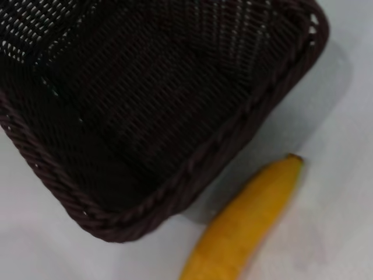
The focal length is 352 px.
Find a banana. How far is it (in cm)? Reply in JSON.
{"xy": [244, 224], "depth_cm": 25.8}
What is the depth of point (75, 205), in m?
0.21
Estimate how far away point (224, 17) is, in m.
0.28
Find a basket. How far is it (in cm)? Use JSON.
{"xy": [146, 99], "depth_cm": 33.8}
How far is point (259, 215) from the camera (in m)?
0.26
